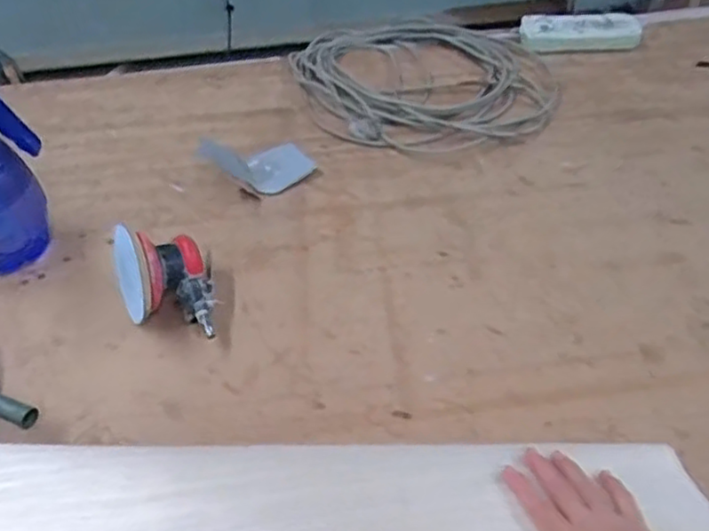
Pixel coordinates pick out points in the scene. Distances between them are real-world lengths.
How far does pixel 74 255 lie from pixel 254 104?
433 mm

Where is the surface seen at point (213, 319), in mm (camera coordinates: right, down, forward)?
(-168, 64, 803)

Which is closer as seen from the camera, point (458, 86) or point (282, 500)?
point (282, 500)

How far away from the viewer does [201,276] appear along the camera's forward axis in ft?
2.605

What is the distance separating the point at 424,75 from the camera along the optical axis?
1.117 metres

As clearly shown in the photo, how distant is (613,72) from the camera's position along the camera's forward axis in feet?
3.583

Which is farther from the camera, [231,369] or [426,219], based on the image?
[426,219]

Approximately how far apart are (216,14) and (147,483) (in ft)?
7.238

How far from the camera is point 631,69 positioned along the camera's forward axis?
3.533ft

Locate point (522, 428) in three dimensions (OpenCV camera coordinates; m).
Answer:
(0.170, 0.165, 0.683)

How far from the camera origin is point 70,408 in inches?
28.71

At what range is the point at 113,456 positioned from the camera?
23.59 inches

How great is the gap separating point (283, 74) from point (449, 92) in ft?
0.964

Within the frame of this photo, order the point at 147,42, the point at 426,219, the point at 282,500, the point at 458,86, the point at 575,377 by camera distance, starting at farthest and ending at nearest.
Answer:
the point at 147,42
the point at 458,86
the point at 426,219
the point at 575,377
the point at 282,500

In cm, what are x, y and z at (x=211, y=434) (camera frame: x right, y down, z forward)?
(-15.2, 18.0, 71.8)

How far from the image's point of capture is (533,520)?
20.90 inches

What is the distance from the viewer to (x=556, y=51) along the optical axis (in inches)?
44.93

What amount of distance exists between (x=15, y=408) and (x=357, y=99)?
646 millimetres

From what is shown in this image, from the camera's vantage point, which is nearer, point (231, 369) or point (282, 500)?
point (282, 500)

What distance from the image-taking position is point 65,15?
8.088 ft

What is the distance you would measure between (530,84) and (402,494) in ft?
2.473

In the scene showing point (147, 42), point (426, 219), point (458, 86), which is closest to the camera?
point (426, 219)

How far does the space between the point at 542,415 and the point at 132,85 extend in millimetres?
888
